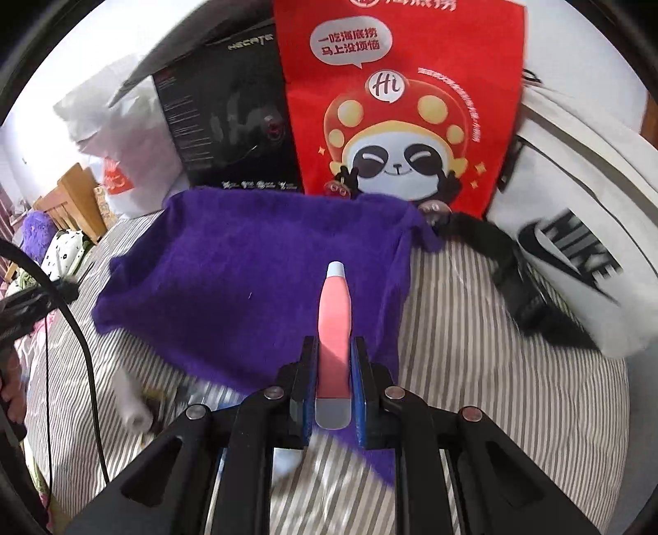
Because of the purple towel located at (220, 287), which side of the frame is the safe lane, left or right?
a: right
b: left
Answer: a
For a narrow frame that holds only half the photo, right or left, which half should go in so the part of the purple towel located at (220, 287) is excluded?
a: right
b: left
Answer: a
